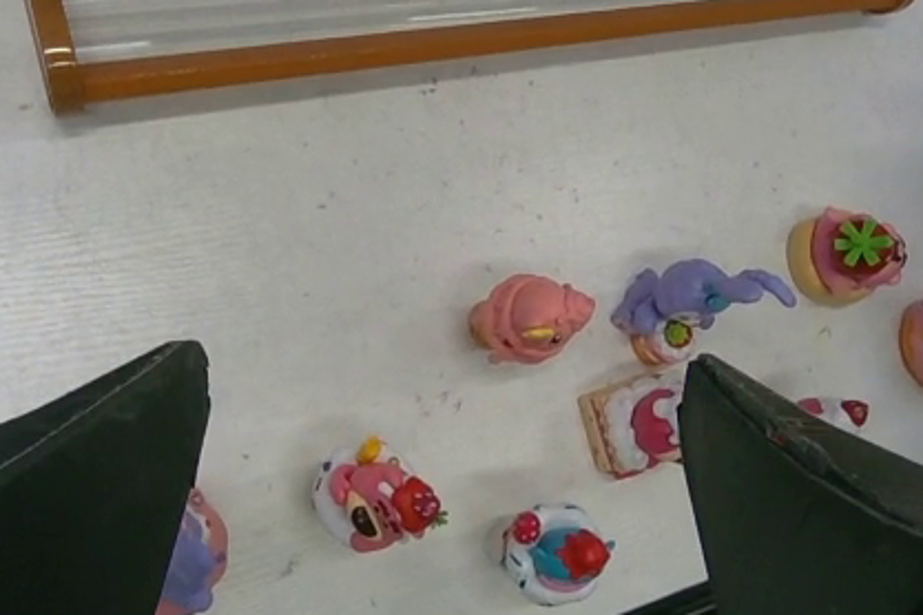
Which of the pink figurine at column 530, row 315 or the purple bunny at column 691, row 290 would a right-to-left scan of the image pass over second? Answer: The pink figurine.
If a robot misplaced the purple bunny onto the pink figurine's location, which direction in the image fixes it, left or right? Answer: Right.
